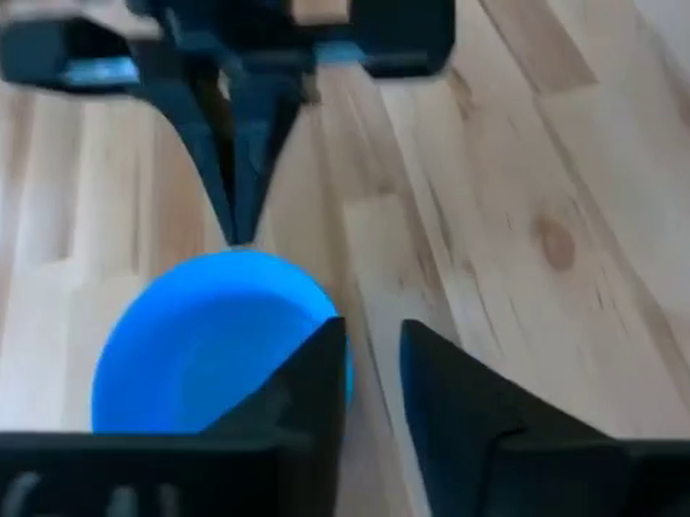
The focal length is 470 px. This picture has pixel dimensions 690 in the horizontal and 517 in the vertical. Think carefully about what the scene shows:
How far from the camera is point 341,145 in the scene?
304 mm

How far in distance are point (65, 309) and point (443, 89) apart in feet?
0.918

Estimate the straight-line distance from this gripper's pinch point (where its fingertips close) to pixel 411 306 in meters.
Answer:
0.144

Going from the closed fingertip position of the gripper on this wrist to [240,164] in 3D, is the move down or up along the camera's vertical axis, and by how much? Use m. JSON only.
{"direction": "up", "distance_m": 0.061}

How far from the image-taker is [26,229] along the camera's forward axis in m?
0.316

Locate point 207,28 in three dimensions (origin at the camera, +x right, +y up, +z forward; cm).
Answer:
(-5.4, 9.0, 18.2)

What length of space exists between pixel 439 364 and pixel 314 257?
0.195m

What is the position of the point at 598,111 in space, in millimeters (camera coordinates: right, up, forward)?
(155, 90, 285)

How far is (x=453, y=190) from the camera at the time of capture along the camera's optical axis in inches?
10.93

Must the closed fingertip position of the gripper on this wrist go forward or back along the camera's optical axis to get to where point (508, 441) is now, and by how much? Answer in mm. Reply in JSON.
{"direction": "back", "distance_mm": 53}

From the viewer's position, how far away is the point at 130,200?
1.025 ft

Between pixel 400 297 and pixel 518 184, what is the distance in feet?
0.320

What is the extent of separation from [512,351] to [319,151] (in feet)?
0.556

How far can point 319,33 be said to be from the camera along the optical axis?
0.185 metres

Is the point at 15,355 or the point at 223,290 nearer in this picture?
the point at 223,290

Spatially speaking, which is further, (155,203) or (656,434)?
(155,203)

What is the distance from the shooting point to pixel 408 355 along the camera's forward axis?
91 mm

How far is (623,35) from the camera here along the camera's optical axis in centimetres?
30.8

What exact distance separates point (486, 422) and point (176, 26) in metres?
0.186

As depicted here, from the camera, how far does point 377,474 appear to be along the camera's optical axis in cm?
21.7

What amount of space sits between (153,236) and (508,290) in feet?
0.712

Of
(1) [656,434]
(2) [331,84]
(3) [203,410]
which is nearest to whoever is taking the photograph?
(1) [656,434]

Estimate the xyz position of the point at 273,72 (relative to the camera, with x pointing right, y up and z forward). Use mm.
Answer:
(-28, 73, 182)

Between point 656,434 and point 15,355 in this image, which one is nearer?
point 656,434

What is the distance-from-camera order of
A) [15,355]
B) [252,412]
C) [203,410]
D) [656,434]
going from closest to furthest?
[252,412] → [656,434] → [203,410] → [15,355]

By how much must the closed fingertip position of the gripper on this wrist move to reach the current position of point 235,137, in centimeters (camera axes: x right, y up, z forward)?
(-5.5, 7.2, 8.8)

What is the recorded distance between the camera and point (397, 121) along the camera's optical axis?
1.004ft
